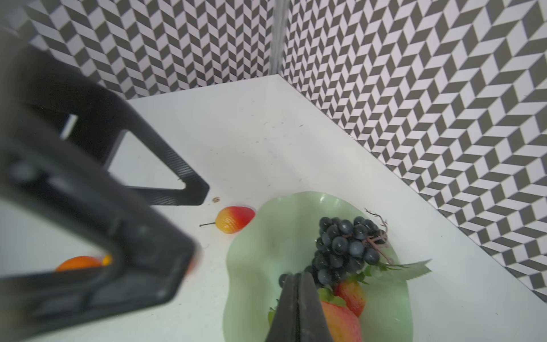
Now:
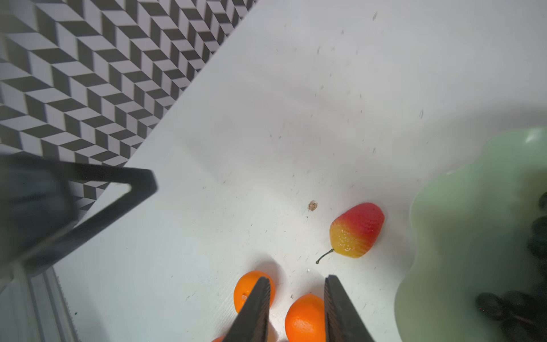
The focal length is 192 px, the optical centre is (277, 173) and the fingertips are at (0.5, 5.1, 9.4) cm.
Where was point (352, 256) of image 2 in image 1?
[225, 231]
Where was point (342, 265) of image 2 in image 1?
[215, 234]
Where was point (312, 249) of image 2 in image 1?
[201, 219]
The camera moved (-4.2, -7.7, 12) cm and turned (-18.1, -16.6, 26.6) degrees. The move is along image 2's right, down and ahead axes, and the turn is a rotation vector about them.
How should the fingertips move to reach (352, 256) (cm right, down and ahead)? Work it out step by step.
In image 1: (225, 231)
Lens distortion: small
Corrected for the turn = (225, 231) rotated by (18.1, 16.6, -26.6) degrees = (297, 173)
Shift in y = 173 - 256 = -83 px
Pixels from centre = 173 - 173 = 0 px
Depth = (focal length * move down - pixels from centre * move ahead) / shift = (192 * (-7.7) - 0 * 12) / (-83) = (-1478.4 - 0) / (-83) = -1478.4 / (-83) = 17.8 cm
Right of the camera ~ 7.0 cm
Down from the camera ~ 7.2 cm
From the fingertips = (right, down, depth) - fingertips = (7.0, 7.2, 17.8) - (0.5, 5.1, 9.4) = (6.5, 2.1, 8.4) cm
If I closed now, would that point be between the fingertips? no
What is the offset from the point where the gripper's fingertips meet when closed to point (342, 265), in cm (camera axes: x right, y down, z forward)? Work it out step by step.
In image 1: (215, 234)
Lens distortion: small
Corrected for the turn = (215, 234) rotated by (18.1, 16.6, -26.6) degrees = (290, 179)
Shift in y = 179 - 265 = -86 px
Pixels from centre = 179 - 173 = 6 px
Depth = (focal length * move down - pixels from centre * move ahead) / shift = (192 * (-7.7) - 6 * 12) / (-86) = (-1478.4 - 72) / (-86) = -1550.4 / (-86) = 18.0 cm
Right of the camera ~ 6.1 cm
Down from the camera ~ 8.1 cm
From the fingertips = (right, down, depth) - fingertips = (6.1, 8.1, 18.0) - (0.5, 5.1, 9.4) = (5.6, 3.0, 8.6) cm
If I closed now, would that point be between the fingertips? no
